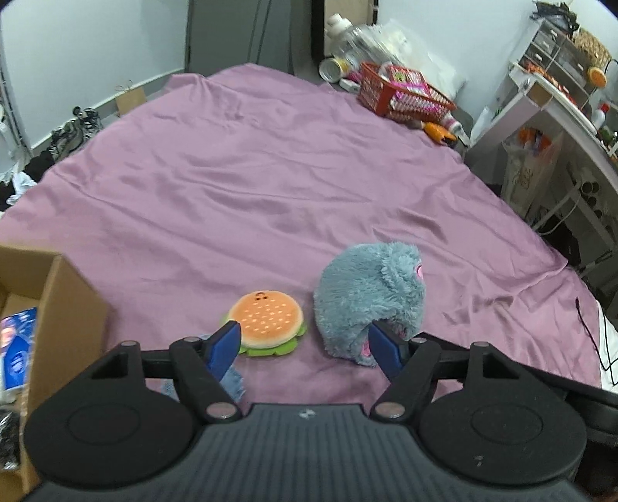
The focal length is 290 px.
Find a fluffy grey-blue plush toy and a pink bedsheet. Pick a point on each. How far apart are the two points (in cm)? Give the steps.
Fluffy grey-blue plush toy: pixel (370, 283), depth ≈ 18.6 cm
Pink bedsheet: pixel (232, 185), depth ≈ 30.3 cm
Gap in the image plane ≈ 15.6 cm
Depth gap = 30.3 − 18.6 = 11.7 cm
Total distance = √(gap in the image plane² + depth gap²) = √(15.6² + 11.7²) = 19.5 cm
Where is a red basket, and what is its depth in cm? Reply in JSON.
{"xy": [376, 95], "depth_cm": 47.1}
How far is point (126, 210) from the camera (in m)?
0.259
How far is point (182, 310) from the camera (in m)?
0.225
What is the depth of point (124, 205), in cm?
26.2
